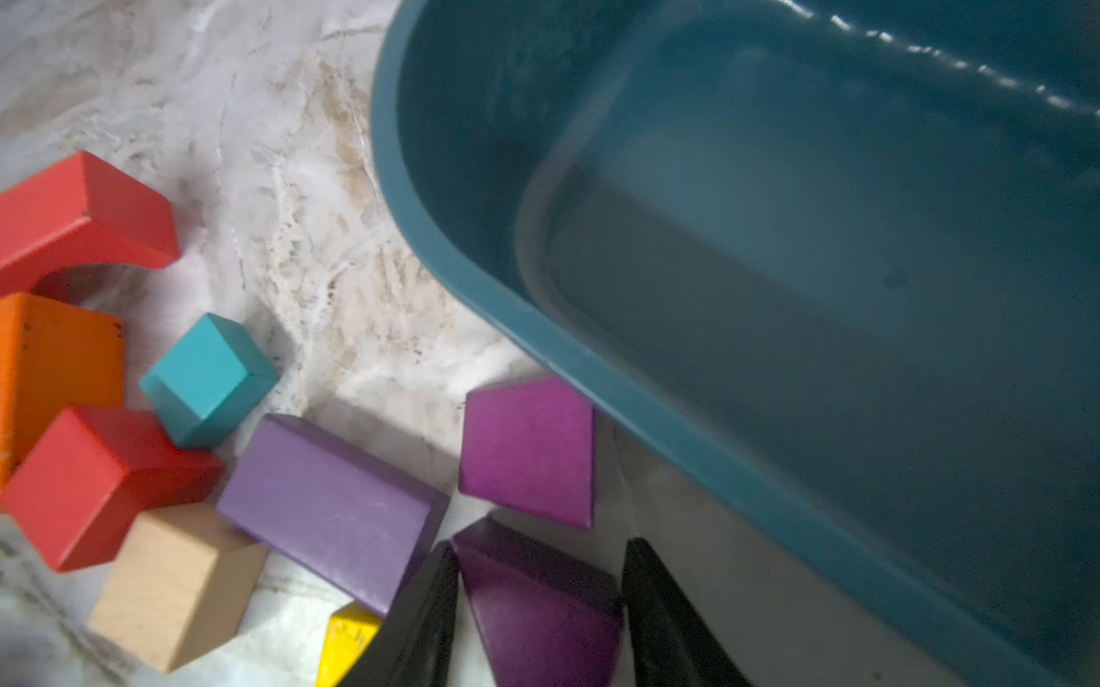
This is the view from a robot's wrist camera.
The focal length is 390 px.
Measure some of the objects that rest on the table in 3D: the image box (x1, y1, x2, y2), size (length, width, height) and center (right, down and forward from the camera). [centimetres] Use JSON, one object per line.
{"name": "natural wood block", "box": [88, 504, 268, 673], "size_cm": [3.2, 3.1, 2.0], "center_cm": [-10.3, 6.3, 11.1]}

